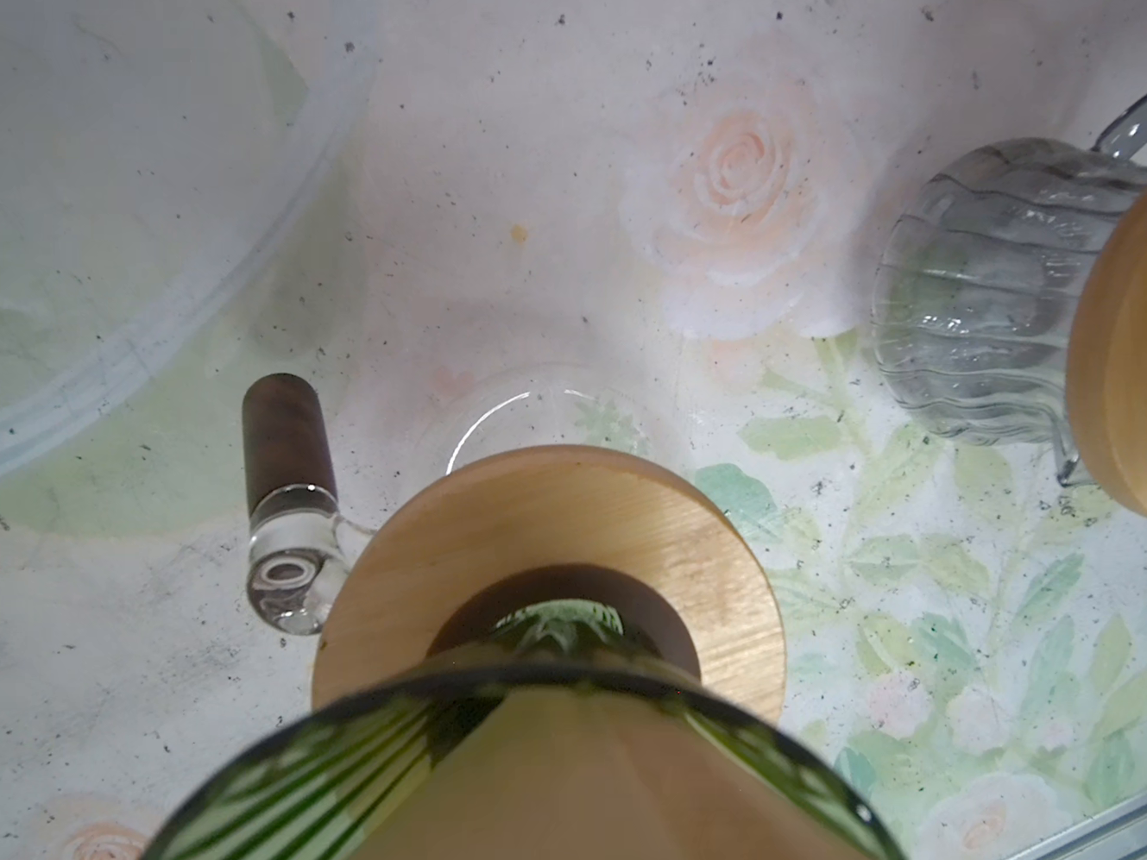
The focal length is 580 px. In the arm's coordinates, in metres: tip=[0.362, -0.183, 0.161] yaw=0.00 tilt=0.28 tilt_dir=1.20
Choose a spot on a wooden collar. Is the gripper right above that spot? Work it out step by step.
Wooden collar: at (549, 519)
Where the gripper would land: (567, 460)
Gap right in the picture ≈ -0.009 m
Gap up in the picture ≈ 0.025 m, ignoring height (the point only appears below the landing spot because of the viewpoint)
Picture right, in the arm's axes = (cos(yaw), sin(yaw)) = (cos(0.00), sin(0.00)) = (1.000, 0.000)
Picture up, in the arm's axes = (-sin(yaw), cos(yaw)) = (0.000, 1.000)
Move = gap right × picture right + gap up × picture up = -0.009 × (1.000, 0.000) + 0.025 × (0.000, 1.000) = (-0.009, 0.025) m
New position = tip + move = (0.362, -0.183) + (-0.009, 0.025) = (0.353, -0.158) m
Length of the move = √((-0.009)² + 0.025²) = 0.027 m
Lined up (within 0.02 m)? 0.027 ≥ 0.02, so no
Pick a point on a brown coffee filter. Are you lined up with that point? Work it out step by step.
Brown coffee filter: at (566, 806)
Where the gripper would land: (567, 460)
Gap right in the picture ≈ -0.008 m
Gap up in the picture ≈ 0.024 m, ignoring height (the point only appears below the landing spot because of the viewpoint)
Picture right, in the arm's axes = (cos(yaw), sin(yaw)) = (cos(0.00), sin(0.00)) = (1.000, 0.000)
Picture up, in the arm's axes = (-sin(yaw), cos(yaw)) = (0.000, 1.000)
Move = gap right × picture right + gap up × picture up = -0.008 × (1.000, 0.000) + 0.024 × (0.000, 1.000) = (-0.008, 0.024) m
New position = tip + move = (0.362, -0.183) + (-0.008, 0.024) = (0.354, -0.159) m
Length of the move = √((-0.008)² + 0.024²) = 0.025 m
Lined up (within 0.02 m)? 0.025 ≥ 0.02, so no
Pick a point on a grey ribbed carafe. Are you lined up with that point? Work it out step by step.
Grey ribbed carafe: at (961, 295)
Where the gripper would land: (567, 460)
Gap right in the picture ≈ 0.132 m
Gap up in the picture ≈ 0.063 m
Picture right, in the arm's axes = (cos(yaw), sin(yaw)) = (cos(0.00), sin(0.00)) = (1.000, 0.000)
Picture up, in the arm's axes = (-sin(yaw), cos(yaw)) = (0.000, 1.000)
Move = gap right × picture right + gap up × picture up = 0.132 × (1.000, 0.000) + 0.063 × (0.000, 1.000) = (0.132, 0.063) m
New position = tip + move = (0.362, -0.183) + (0.132, 0.063) = (0.494, -0.120) m
Length of the move = √(0.132² + 0.063²) = 0.146 m
Lined up (within 0.02 m)? 0.146 ≥ 0.02, so no
